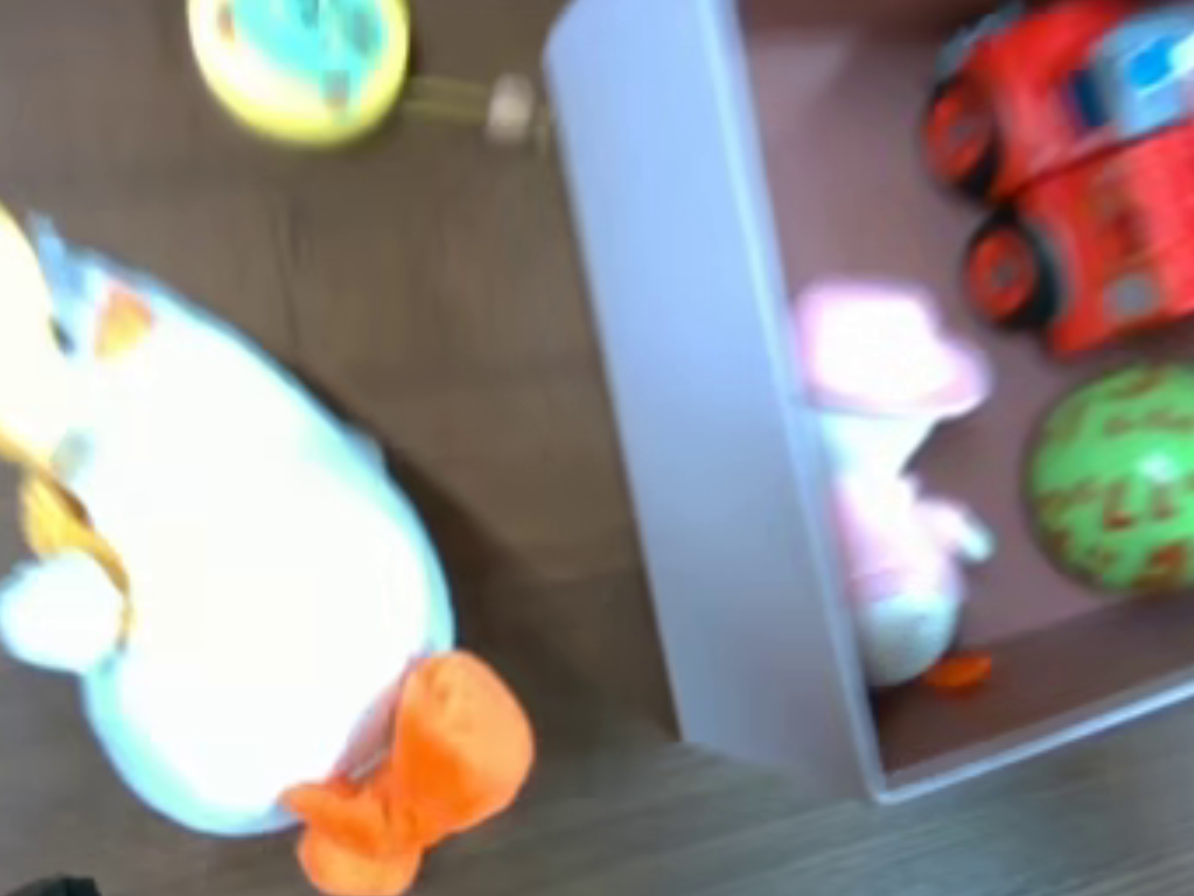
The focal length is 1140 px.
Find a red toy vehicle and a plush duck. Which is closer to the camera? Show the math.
Red toy vehicle: at (1087, 131), depth ≈ 30.2 cm
Plush duck: at (222, 589), depth ≈ 19.8 cm
Depths: 19.8 < 30.2
Closer: plush duck
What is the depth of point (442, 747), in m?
0.205
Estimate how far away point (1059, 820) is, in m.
0.358
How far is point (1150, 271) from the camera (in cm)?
29.9
